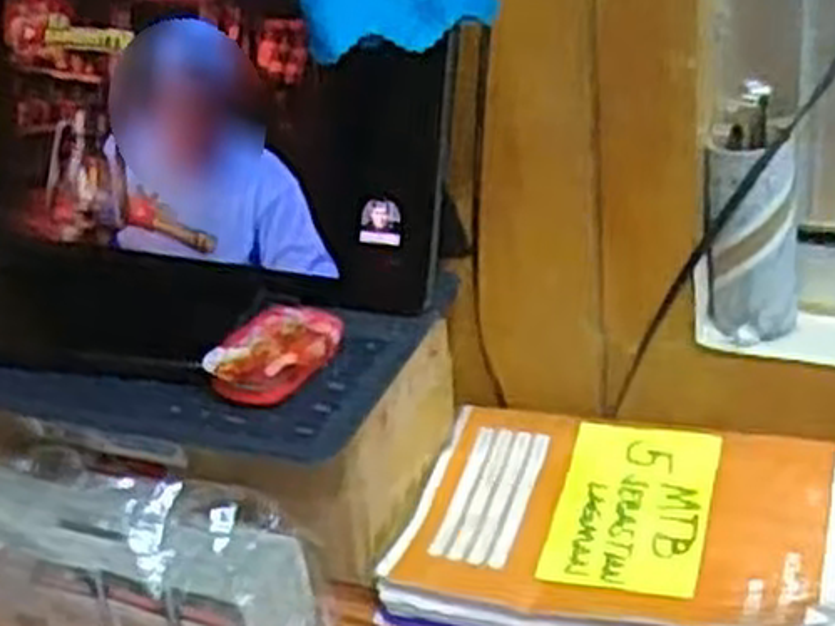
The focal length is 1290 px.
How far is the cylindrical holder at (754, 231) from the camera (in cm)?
63.8
